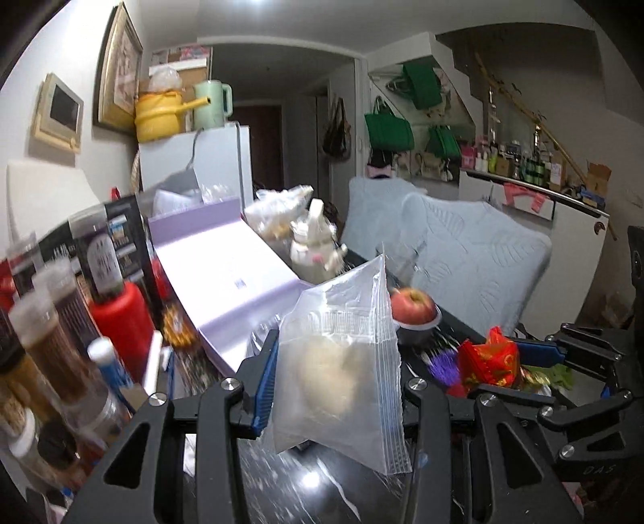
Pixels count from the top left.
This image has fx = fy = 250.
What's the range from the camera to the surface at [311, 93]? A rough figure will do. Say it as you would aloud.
Two hundred sixty-three centimetres.
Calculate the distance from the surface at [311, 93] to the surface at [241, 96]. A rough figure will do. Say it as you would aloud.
One hundred ten centimetres.
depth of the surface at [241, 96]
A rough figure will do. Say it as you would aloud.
Two hundred eighty-three centimetres.
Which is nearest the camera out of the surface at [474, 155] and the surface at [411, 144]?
The surface at [474, 155].
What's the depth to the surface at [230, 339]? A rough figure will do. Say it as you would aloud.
Thirty-nine centimetres.
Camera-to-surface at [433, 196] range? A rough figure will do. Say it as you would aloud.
Two hundred nineteen centimetres.
